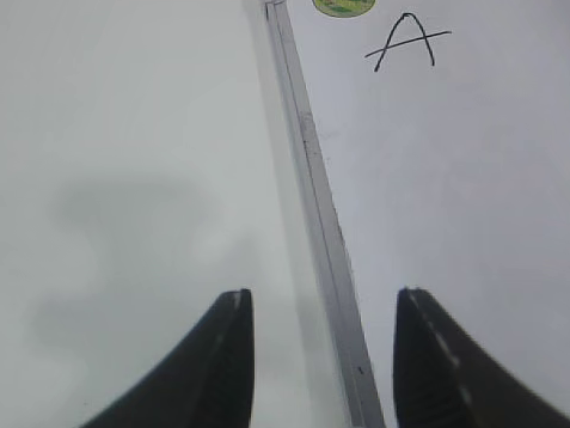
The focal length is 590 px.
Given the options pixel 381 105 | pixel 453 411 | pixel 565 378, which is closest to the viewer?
pixel 453 411

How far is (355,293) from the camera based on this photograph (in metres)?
0.343

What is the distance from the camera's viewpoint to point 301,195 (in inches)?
15.32

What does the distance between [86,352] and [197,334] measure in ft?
0.857

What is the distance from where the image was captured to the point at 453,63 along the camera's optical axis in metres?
0.447

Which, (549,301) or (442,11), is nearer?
(549,301)

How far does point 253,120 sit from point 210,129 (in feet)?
0.105

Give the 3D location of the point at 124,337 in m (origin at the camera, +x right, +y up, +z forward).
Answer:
(-0.089, -0.069, 0.339)

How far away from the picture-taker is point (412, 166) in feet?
1.288

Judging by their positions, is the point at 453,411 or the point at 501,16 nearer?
the point at 453,411

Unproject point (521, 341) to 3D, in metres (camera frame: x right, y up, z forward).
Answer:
(0.129, -0.069, 0.321)

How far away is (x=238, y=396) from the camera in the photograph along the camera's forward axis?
10.4cm

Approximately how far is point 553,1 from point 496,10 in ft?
0.169

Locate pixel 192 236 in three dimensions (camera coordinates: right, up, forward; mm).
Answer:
(-58, -14, 375)

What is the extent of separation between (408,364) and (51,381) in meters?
0.273

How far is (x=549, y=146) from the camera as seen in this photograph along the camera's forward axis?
397 mm

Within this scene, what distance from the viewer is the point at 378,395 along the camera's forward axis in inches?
12.19

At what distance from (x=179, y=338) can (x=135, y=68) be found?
9.16 inches

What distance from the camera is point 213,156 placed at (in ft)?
1.351

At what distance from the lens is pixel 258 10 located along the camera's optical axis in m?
0.502

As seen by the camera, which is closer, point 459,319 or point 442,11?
point 459,319

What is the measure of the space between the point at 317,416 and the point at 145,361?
98 mm

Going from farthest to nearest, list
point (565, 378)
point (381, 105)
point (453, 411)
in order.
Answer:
point (381, 105), point (565, 378), point (453, 411)
